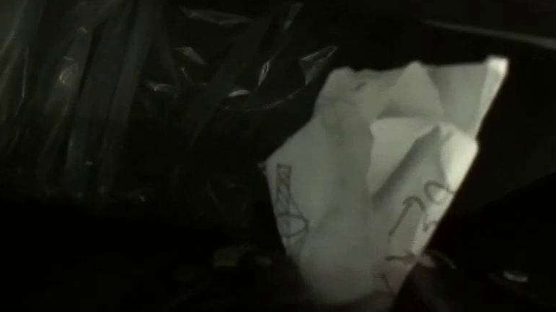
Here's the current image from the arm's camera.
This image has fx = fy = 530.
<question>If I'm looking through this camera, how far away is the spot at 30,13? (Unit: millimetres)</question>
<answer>398mm</answer>
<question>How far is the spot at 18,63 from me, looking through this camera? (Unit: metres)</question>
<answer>0.404m</answer>
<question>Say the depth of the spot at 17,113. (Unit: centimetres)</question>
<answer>42.8cm</answer>
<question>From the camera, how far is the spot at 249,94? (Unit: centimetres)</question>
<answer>51.5cm</answer>
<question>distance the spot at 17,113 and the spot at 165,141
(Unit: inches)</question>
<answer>5.3in</answer>
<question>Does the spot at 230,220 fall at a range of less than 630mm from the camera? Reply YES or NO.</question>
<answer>YES</answer>
